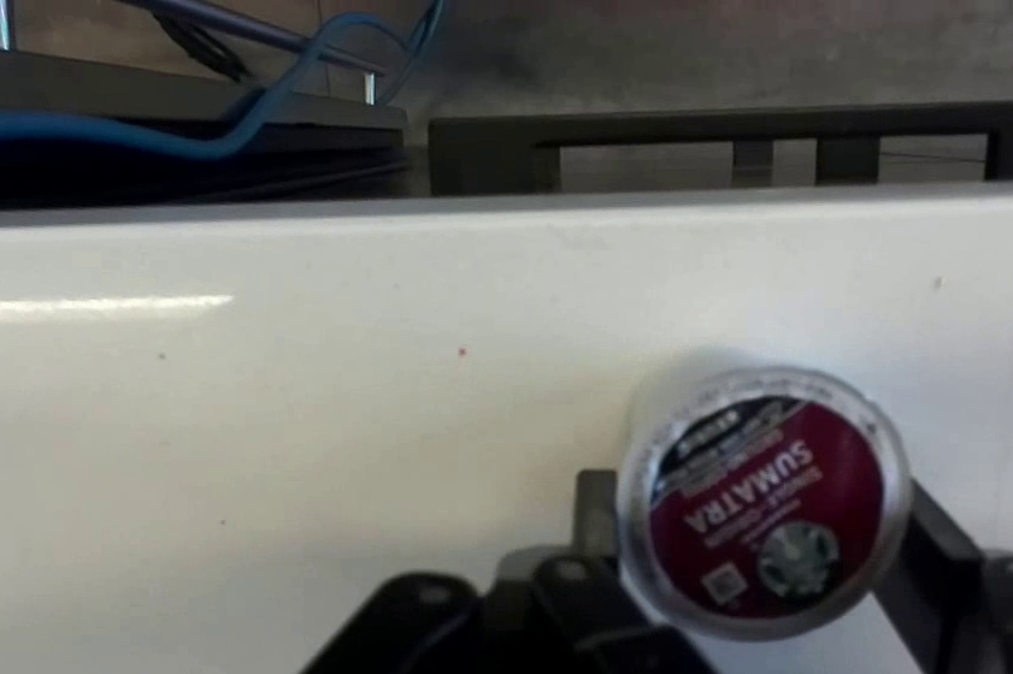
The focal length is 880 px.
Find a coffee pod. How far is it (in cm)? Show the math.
Pixel: (766, 507)
Edge pixels: (618, 504), (911, 504)
Size in the image = 911 - 618 = 293 px
Actual size ≈ 4.9 cm
Depth = focal length · actual size / size in the image = 880 · 4.9 / 293 = 14.7 cm
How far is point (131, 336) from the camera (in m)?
0.185
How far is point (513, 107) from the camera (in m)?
0.952
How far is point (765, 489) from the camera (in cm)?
15.0
